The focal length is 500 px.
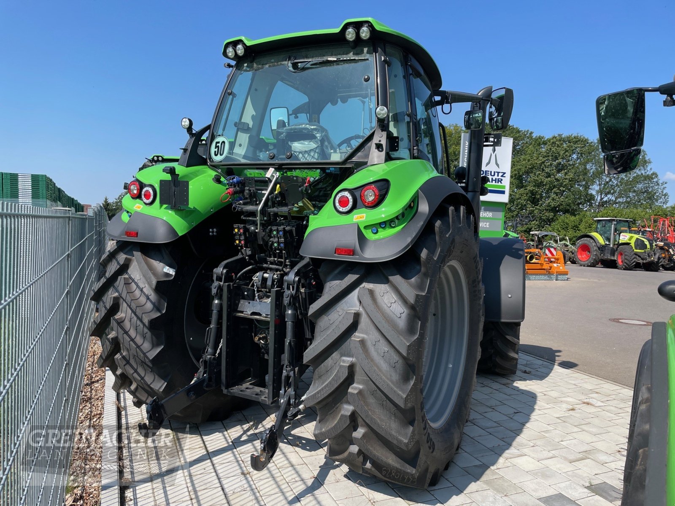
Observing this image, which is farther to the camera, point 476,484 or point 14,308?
point 476,484

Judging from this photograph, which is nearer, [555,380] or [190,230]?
[190,230]

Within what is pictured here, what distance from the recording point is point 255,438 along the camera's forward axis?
11.9 ft

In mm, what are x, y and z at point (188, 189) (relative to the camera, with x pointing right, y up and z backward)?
(-1006, 430, -3367)

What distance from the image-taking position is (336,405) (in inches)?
105

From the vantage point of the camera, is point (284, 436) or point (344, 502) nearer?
point (344, 502)

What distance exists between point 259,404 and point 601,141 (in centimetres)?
331

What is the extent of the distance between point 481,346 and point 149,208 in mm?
3533

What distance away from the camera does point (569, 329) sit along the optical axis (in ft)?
28.4

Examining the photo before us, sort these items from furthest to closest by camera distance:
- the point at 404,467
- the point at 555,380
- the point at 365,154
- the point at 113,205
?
1. the point at 113,205
2. the point at 555,380
3. the point at 365,154
4. the point at 404,467

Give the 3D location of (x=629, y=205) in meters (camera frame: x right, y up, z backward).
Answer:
(35.19, 5.73, -60.03)

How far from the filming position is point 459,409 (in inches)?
131

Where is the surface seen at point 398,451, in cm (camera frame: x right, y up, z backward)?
(32, -104, -261)

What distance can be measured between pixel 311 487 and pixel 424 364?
1.11 meters

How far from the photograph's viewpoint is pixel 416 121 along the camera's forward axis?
3607 millimetres

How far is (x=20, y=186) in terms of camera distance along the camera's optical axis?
12.5 m

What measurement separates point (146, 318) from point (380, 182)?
1854 millimetres

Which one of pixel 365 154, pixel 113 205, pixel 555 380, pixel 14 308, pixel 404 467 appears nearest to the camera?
pixel 14 308

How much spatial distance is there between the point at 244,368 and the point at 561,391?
3.30 metres

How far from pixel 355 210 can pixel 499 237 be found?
317cm

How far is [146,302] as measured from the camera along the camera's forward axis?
3.37 meters

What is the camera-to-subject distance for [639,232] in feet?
74.8

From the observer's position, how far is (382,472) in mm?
2652
